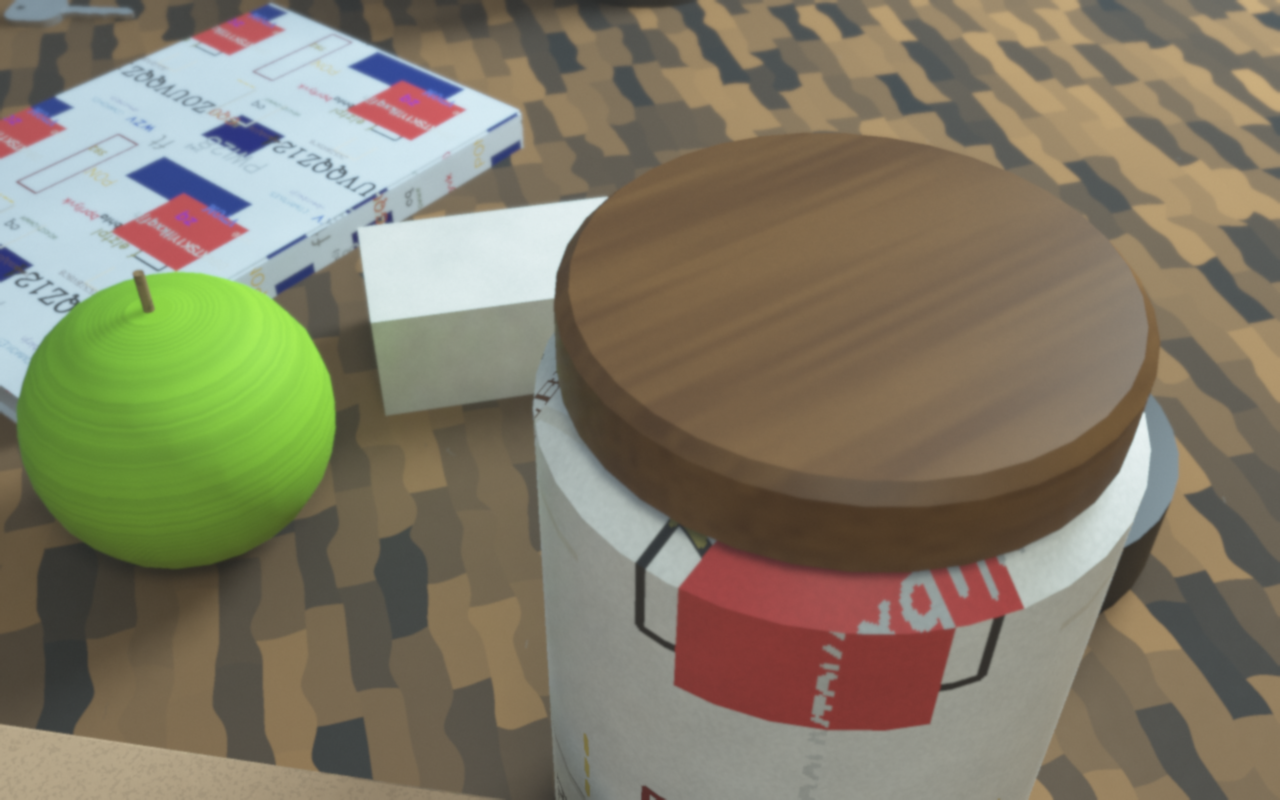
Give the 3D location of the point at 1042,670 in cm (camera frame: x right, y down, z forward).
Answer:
(5.3, 3.5, 17.3)

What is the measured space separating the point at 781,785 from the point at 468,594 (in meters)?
0.152

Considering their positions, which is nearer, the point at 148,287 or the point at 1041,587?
the point at 1041,587

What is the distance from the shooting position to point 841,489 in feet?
0.478

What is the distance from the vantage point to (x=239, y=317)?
0.297 metres

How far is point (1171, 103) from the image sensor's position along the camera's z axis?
0.498 metres

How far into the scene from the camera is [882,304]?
16.9 cm

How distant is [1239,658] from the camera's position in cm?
30.5

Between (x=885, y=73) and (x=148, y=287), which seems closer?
(x=148, y=287)

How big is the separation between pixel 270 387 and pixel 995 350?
18.1 cm

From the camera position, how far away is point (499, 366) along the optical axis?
36.2 centimetres

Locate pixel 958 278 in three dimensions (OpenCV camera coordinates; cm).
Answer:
(4.2, -1.6, 17.4)

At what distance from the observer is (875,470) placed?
14.7 cm

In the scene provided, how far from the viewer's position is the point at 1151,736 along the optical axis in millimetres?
289

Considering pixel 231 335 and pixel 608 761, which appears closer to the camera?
pixel 608 761

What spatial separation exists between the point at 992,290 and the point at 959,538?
0.125 feet

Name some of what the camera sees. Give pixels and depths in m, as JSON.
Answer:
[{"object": "key", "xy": [56, 13], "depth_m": 0.537}]
